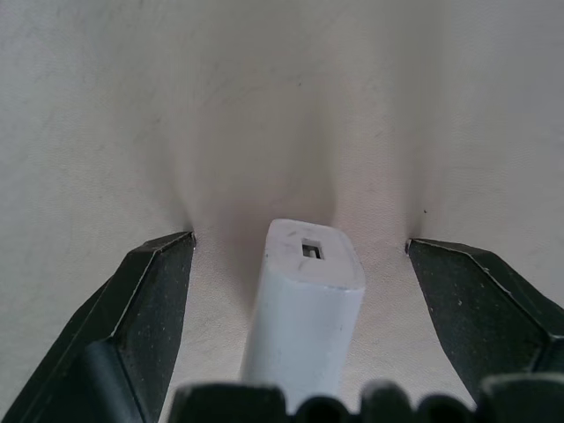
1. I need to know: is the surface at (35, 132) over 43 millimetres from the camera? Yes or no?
yes
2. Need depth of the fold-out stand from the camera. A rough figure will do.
No fold-out stand in view, so I can't say.
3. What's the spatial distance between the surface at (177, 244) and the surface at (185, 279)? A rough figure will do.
~10 millimetres
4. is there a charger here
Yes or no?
yes
